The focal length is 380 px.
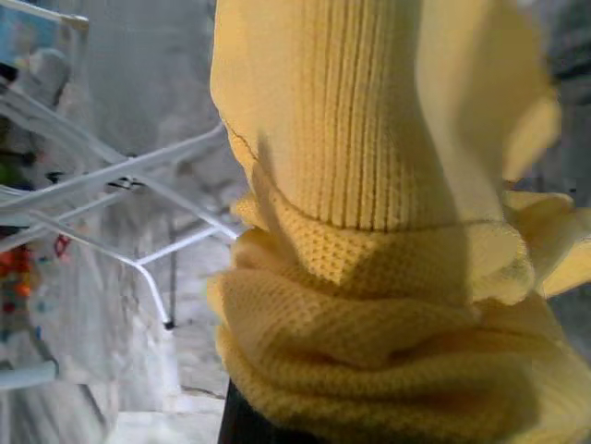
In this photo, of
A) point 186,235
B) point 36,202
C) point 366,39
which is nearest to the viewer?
point 366,39

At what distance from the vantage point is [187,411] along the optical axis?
3.531 ft

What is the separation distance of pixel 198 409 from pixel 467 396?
3.786 ft

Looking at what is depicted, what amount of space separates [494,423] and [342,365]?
2.9cm

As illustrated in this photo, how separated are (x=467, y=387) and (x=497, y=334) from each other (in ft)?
0.043

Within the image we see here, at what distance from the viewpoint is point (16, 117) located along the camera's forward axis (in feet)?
1.993

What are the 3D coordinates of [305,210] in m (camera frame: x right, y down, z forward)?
(0.001, -0.002, 0.063)

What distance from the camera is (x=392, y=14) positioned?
0.062 m

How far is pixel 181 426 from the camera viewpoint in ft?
3.568

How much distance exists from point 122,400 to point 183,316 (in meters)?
0.425

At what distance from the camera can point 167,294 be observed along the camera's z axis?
3.705 feet

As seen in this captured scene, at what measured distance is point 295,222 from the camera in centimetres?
6.4

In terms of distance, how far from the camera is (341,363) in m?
0.066

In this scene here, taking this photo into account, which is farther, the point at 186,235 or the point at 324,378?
the point at 186,235

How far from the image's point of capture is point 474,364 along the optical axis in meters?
0.067

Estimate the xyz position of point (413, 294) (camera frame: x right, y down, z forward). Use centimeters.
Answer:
(2.0, 1.3, 6.4)

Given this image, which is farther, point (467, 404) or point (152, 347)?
point (152, 347)

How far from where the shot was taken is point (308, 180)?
0.203ft

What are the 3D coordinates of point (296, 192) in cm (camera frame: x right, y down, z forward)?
(0.0, -0.5, 6.3)

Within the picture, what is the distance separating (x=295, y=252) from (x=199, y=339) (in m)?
1.087

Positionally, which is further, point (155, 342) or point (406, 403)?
point (155, 342)

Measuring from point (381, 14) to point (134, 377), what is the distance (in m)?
1.380

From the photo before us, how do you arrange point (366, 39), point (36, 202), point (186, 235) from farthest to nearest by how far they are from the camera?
point (186, 235) > point (36, 202) > point (366, 39)
